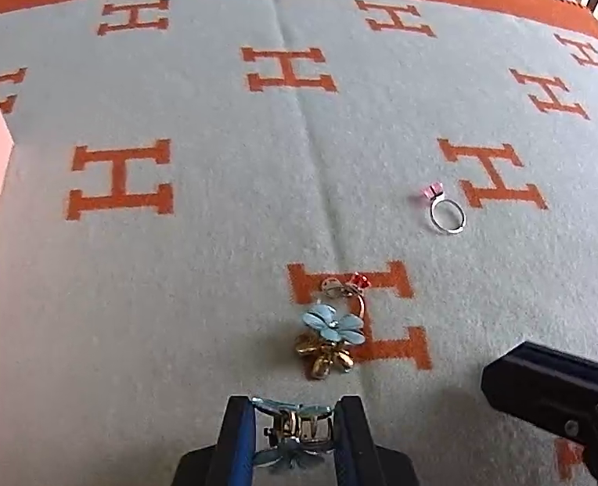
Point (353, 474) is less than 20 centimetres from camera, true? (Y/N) Y
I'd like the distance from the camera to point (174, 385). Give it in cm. 14.7 centimetres
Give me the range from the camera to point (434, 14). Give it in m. 0.315 metres
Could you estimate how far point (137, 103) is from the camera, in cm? 22.4 centimetres
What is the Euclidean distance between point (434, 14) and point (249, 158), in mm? 208 millimetres
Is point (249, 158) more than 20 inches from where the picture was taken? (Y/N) N
